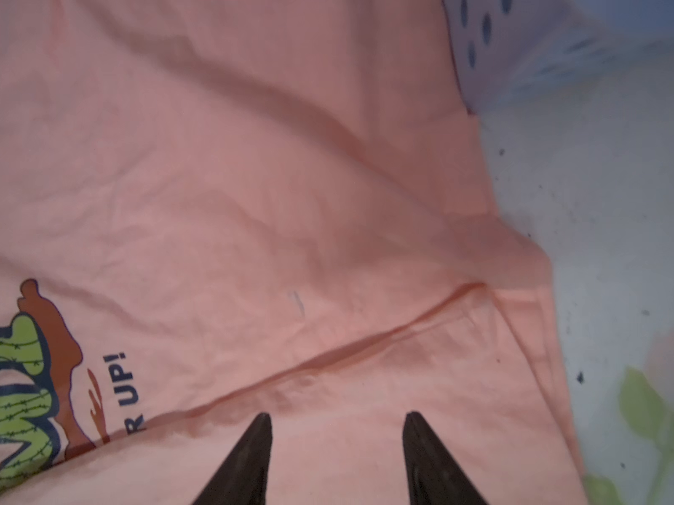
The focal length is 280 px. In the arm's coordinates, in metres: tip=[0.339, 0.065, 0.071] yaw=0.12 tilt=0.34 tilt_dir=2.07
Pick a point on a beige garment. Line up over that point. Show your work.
Beige garment: pixel (217, 165)
Where the gripper would land: (349, 348)
Offset right in the image ≈ -0.069 m
Offset up in the image ≈ 0.091 m
Image right, in the arm's axes = (cos(yaw), sin(yaw)) = (cos(0.12), sin(0.12)) = (0.993, 0.120)
Image up, in the arm's axes = (-sin(yaw), cos(yaw)) = (-0.120, 0.993)
Move = offset right · image right + offset up · image up = -0.069 · (0.993, 0.120) + 0.091 · (-0.120, 0.993) = (-0.079, 0.082) m
Target = tip + move = (0.339, 0.065) + (-0.079, 0.082) = (0.260, 0.147) m
Length of the move = √((-0.079)² + 0.082²) = 0.114 m
Lined up already (within 0.02 m)? 0.114 ≥ 0.02, so no
